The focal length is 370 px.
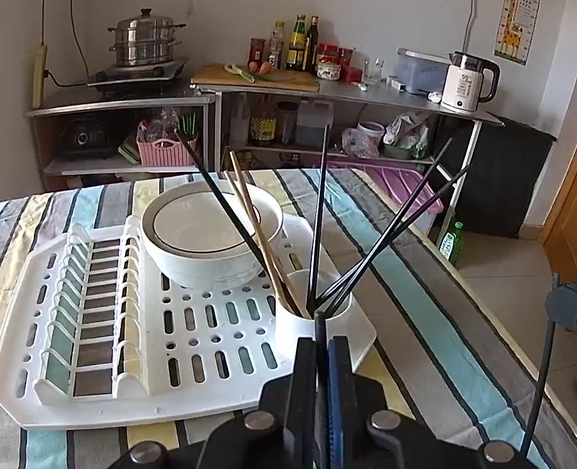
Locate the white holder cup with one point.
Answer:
(293, 320)

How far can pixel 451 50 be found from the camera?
150.8cm

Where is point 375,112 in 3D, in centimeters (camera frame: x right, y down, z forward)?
(41.2, -59.5, 167.7)

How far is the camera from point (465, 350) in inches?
14.05

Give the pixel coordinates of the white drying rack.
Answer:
(28, 380)

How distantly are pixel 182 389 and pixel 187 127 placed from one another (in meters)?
1.13

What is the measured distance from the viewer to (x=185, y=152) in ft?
4.15

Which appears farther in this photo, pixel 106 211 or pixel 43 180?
pixel 43 180

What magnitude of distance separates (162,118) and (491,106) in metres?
1.63

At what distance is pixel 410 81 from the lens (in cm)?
141.4

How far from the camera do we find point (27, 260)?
39.6 centimetres

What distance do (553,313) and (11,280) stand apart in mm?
551

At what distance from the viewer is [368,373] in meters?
0.33

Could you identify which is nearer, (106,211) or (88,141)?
(106,211)

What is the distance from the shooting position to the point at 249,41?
1459mm

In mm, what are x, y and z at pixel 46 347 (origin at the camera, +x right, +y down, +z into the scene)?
(-239, 105, 289)

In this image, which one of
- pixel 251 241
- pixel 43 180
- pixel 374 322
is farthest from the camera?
pixel 43 180

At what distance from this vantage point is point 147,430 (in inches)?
10.25

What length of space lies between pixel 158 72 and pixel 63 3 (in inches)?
25.08
